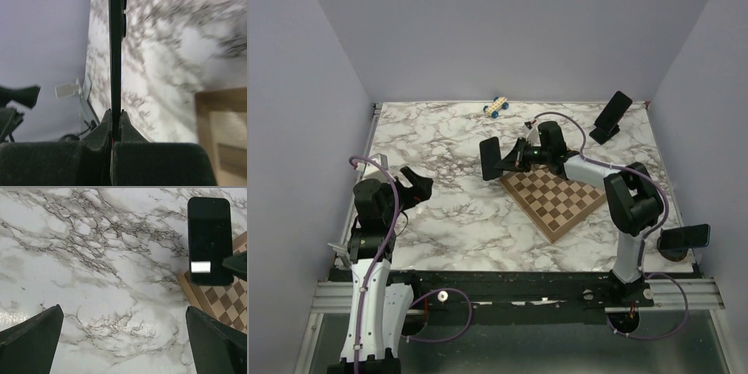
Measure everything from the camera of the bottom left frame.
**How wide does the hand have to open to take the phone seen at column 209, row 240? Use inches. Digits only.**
2.8

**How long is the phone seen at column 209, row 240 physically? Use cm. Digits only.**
14.5

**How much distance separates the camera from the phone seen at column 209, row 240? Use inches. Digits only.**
14.0

